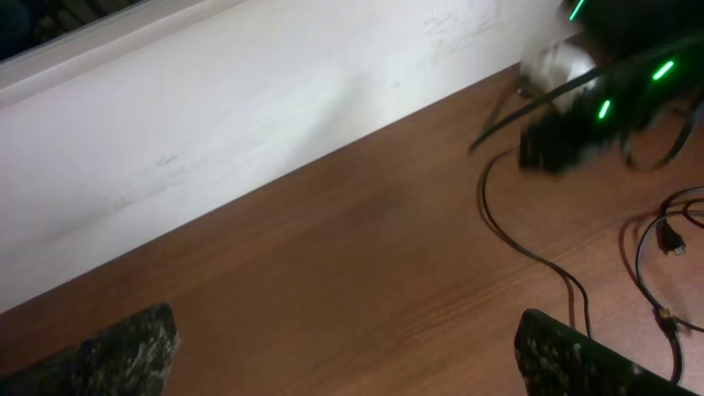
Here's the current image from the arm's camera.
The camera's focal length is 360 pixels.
Input: Point (221, 276) or point (420, 327): which one is nearer the camera? Format: JSON
Output: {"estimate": "point (420, 327)"}
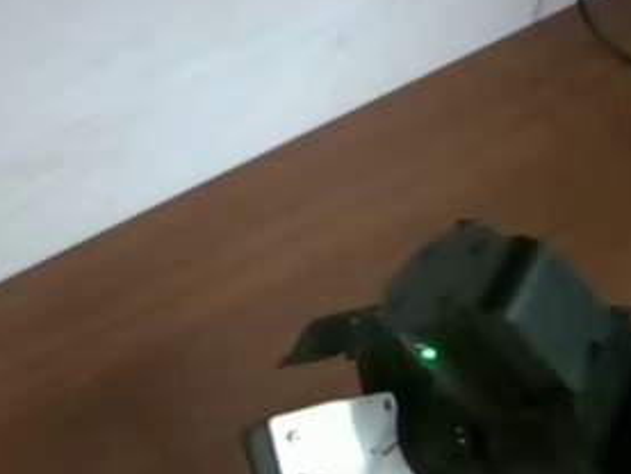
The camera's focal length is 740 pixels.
Input: Point (577, 463) or point (231, 174): which one is nearer the camera? Format: JSON
Output: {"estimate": "point (577, 463)"}
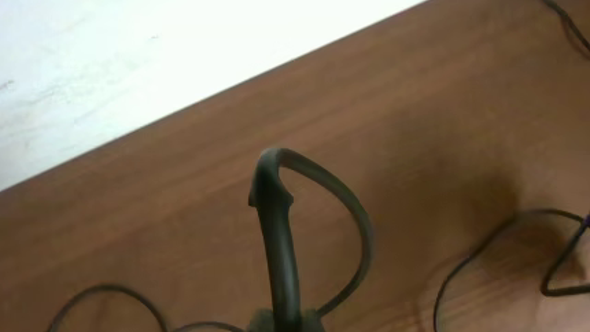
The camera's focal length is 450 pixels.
Input: Point (51, 317) or point (487, 13): which one is nearer the camera? Format: JSON
Output: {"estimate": "point (51, 317)"}
